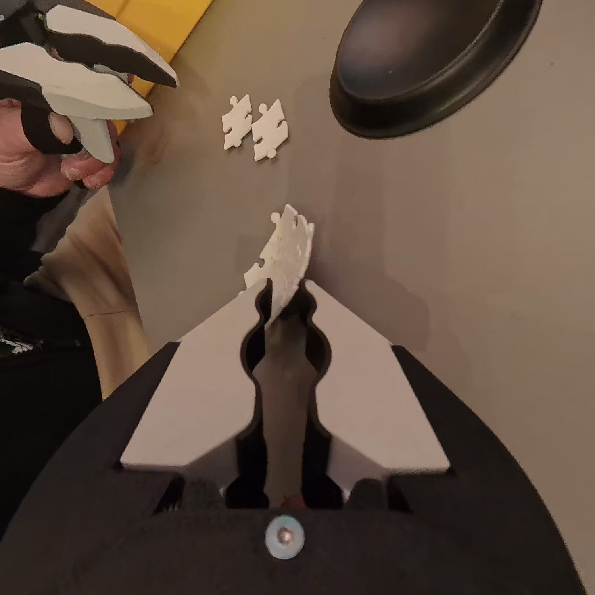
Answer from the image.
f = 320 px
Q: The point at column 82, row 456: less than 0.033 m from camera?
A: No
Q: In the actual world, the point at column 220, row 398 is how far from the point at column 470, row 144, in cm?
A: 13.7 cm
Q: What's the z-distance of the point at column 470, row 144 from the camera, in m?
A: 0.137 m
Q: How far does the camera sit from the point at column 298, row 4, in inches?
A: 8.7 in
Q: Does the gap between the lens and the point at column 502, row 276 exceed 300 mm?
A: No
